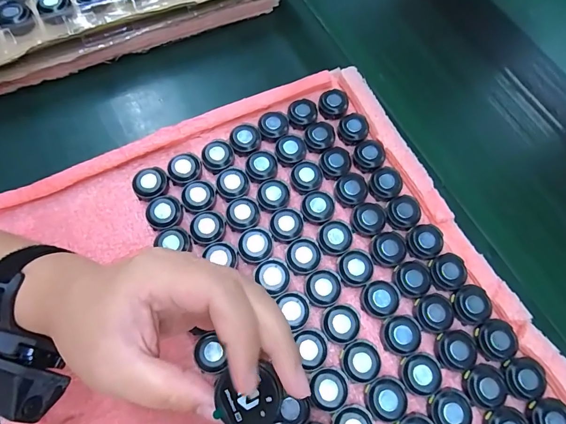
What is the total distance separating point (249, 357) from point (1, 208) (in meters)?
0.286

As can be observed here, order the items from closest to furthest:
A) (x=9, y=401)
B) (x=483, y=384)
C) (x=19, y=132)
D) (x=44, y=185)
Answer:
(x=9, y=401) < (x=483, y=384) < (x=44, y=185) < (x=19, y=132)

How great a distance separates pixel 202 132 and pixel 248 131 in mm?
45

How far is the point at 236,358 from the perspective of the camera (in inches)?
5.98

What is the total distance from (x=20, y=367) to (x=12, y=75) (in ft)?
0.952

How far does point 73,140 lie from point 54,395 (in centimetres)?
24.5

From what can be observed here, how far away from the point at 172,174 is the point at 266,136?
0.094m

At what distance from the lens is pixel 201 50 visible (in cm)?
42.5

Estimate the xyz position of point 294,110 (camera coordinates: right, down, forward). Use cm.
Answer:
(1.1, -9.8, 35.8)

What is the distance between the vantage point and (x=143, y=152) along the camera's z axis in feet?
1.108

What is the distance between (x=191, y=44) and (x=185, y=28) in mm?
20

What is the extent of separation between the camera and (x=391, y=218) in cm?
32.3

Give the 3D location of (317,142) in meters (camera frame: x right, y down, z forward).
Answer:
(0.032, -0.064, 0.345)

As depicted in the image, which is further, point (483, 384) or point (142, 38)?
point (142, 38)

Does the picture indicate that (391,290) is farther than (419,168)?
No

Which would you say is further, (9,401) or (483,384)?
(483,384)

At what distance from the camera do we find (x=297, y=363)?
161 millimetres

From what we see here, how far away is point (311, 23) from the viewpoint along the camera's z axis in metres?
0.465

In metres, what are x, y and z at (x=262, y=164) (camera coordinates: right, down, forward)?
(-0.018, -0.043, 0.334)

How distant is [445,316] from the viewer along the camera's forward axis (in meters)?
0.289

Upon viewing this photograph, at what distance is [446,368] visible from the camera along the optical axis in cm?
28.6

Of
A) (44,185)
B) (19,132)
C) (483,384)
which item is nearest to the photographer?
(483,384)

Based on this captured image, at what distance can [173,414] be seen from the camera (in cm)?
26.8
